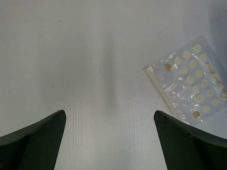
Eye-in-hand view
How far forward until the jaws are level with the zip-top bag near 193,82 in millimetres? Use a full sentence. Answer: The gripper's remaining advance to be level with the zip-top bag near 193,82 is 161 millimeters.
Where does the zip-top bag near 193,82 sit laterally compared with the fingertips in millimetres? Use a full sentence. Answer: Lining my fingers up with the zip-top bag near 193,82 takes a sideways move of 179 millimeters to the right.
